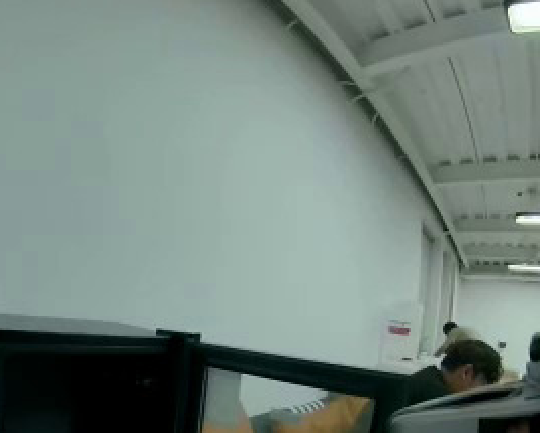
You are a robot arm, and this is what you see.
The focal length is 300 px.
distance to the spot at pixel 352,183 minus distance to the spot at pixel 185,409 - 5.4 ft
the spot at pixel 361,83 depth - 7.1 ft
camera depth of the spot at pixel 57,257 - 2.2 ft
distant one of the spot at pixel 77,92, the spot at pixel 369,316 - the spot at pixel 369,316
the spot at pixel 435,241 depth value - 14.4 ft
